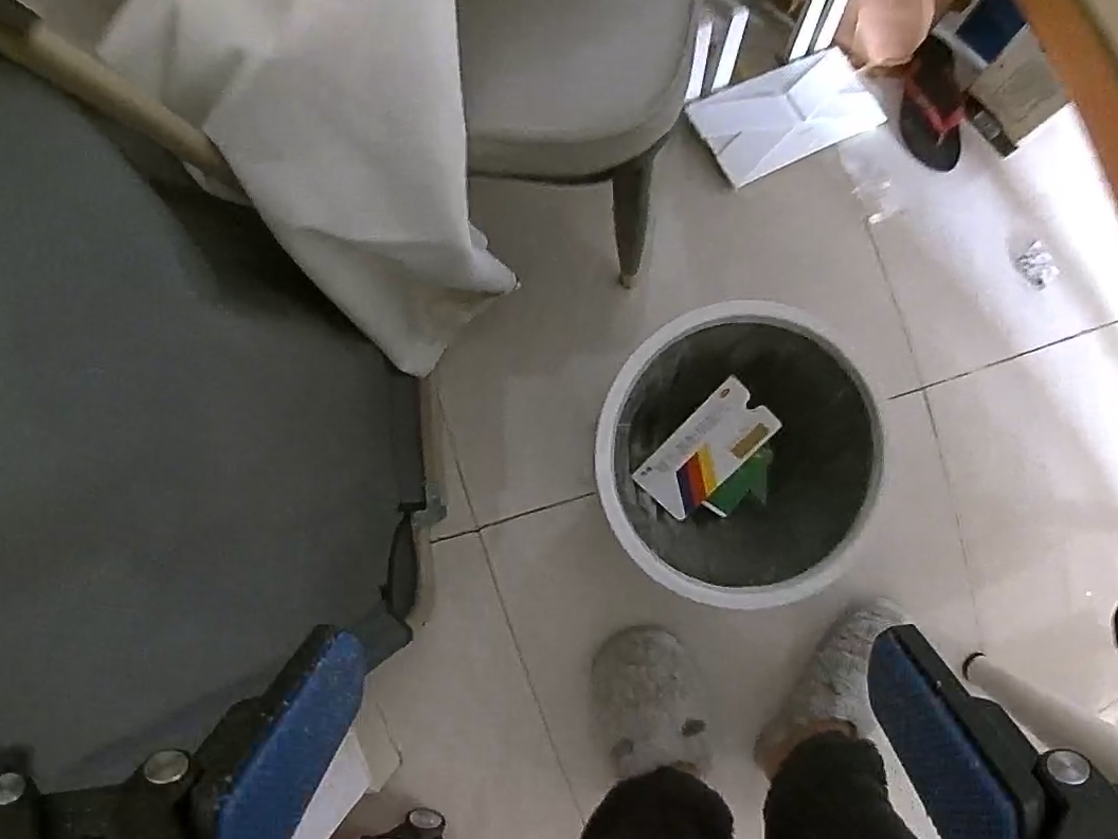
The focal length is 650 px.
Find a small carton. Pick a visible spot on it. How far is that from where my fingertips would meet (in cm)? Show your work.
Where the fingertips would meet: pixel (610, 613), depth ≈ 13.1 cm
Small carton: pixel (726, 430), depth ≈ 60.1 cm
Ahead = object depth − fingertip depth = 60.1 − 13.1 = 47.0 cm
Right of the fingertips ≈ 10.8 cm
Down from the fingertips ≈ -4.8 cm
Distance = √(ahead² + right² + down²) = √(47.0² + 10.8² + (-4.8)²) = 48.5 cm
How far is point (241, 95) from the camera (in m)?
0.280
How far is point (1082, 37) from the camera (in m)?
0.223
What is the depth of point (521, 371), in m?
0.760
